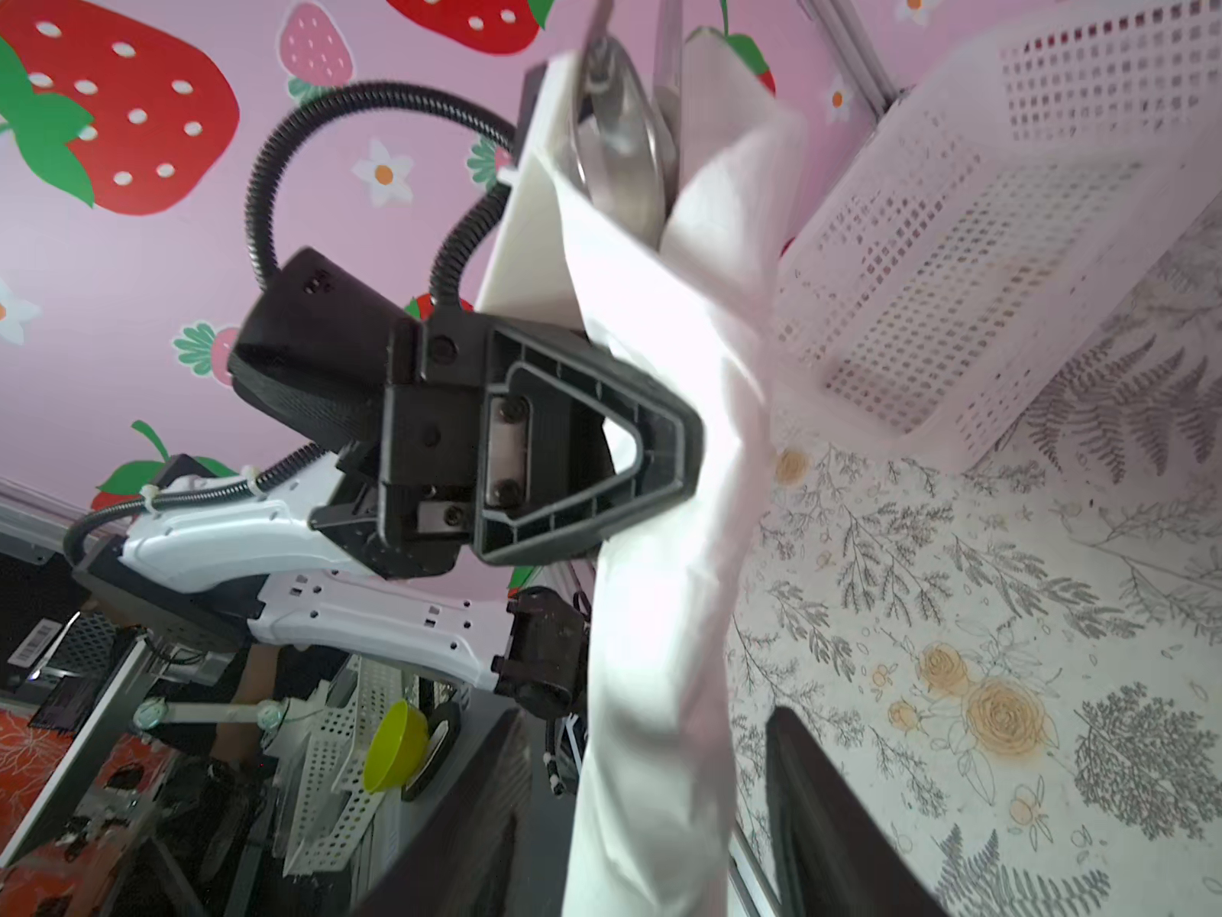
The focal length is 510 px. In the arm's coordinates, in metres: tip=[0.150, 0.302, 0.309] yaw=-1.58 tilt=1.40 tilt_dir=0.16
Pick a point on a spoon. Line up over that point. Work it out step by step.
Spoon: pixel (620, 151)
Going straight down, the gripper lands at: (662, 749)
Error right in the image: about 0.046 m (measured parallel to the ground, though from here the point appears left of the landing spot)
Error up in the image: about 0.091 m
Image right, in the arm's axes = (cos(yaw), sin(yaw)) = (cos(-1.58), sin(-1.58)) = (-0.009, -1.000)
Image up, in the arm's axes = (-sin(yaw), cos(yaw)) = (1.000, -0.009)
Move = error right * image right + error up * image up = 0.046 * (-0.009, -1.000) + 0.091 * (1.000, -0.009) = (0.091, -0.047) m
New position = tip + move = (0.150, 0.302) + (0.091, -0.047) = (0.241, 0.255) m
Distance to move = sqrt(0.091^2 + (-0.047)^2) = 0.102 m
Already lined up (within 0.02 m)? 0.102 >= 0.02, so no
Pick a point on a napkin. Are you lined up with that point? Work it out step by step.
Napkin: pixel (658, 628)
Going straight down, the gripper lands at: (662, 749)
Error right in the image: about 0.011 m
Error up in the image: about 0.015 m
Image right, in the arm's axes = (cos(yaw), sin(yaw)) = (cos(-1.58), sin(-1.58)) = (-0.009, -1.000)
Image up, in the arm's axes = (-sin(yaw), cos(yaw)) = (1.000, -0.009)
Move = error right * image right + error up * image up = 0.011 * (-0.009, -1.000) + 0.015 * (1.000, -0.009) = (0.015, -0.011) m
New position = tip + move = (0.150, 0.302) + (0.015, -0.011) = (0.165, 0.291) m
Distance to move = sqrt(0.015^2 + (-0.011)^2) = 0.019 m
Lined up (within 0.02 m)? 0.019 < 0.02, so yes
